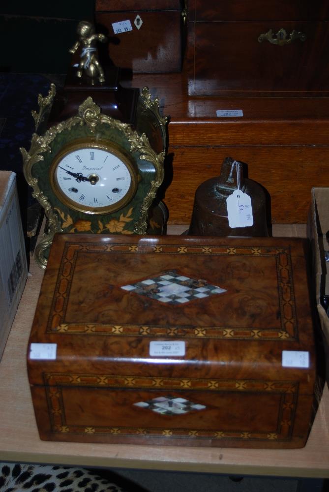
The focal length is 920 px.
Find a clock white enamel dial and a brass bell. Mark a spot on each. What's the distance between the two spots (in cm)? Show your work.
Clock white enamel dial: pixel (93, 176), depth: about 128.2 cm
Brass bell: pixel (217, 204), depth: about 132.5 cm
Difference in the image plane: about 17.8 cm
Depth difference = 132.5 - 128.2 = 4.3 cm
Total distance = sqrt(difference in the image plane^2 + depth difference^2) = sqrt(17.8^2 + 4.3^2) = 18.3 cm
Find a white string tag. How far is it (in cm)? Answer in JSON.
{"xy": [239, 204], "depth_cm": 130.8}
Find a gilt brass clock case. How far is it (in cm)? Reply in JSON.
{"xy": [105, 144], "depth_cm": 125.0}
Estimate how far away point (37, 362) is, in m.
1.138
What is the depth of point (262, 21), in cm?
138.3
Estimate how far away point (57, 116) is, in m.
1.266
